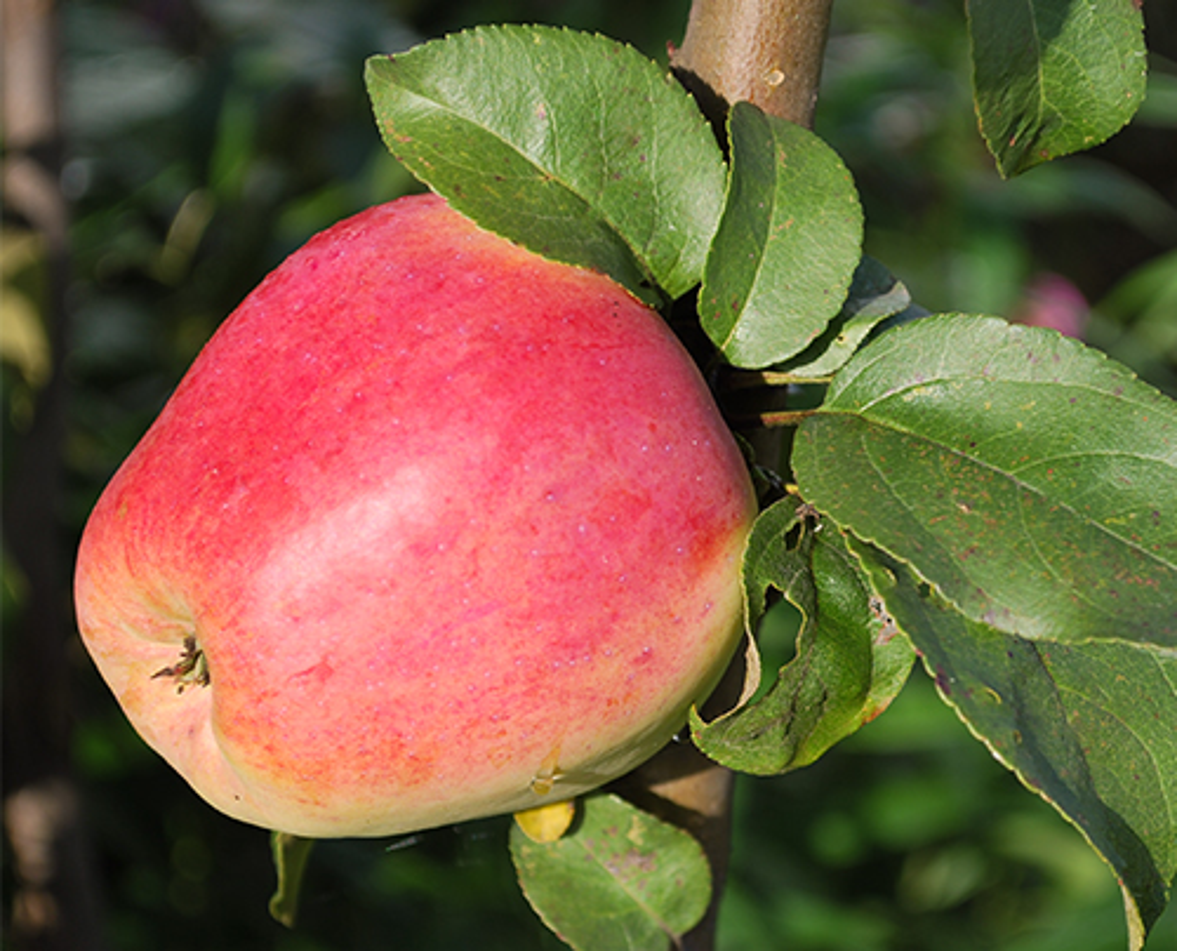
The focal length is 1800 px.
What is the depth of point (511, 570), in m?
0.199
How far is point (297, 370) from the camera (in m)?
0.209
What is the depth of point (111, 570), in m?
0.219
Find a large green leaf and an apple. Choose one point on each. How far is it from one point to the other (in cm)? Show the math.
Large green leaf: pixel (561, 149), depth: about 21.0 cm
Apple: pixel (420, 540), depth: about 19.9 cm
Gap across the image: about 4.8 cm
Depth gap = 21.0 - 19.9 = 1.1 cm
Total distance = sqrt(gap across the image^2 + depth gap^2) = sqrt(4.8^2 + 1.1^2) = 4.9 cm
